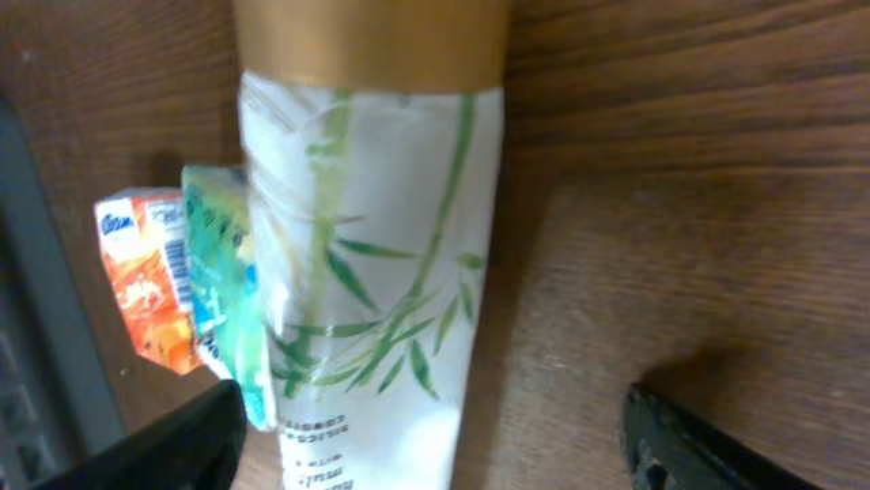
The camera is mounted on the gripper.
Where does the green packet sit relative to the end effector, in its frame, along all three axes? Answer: Left: 5.7 centimetres, up: 0.3 centimetres, forward: 3.3 centimetres.
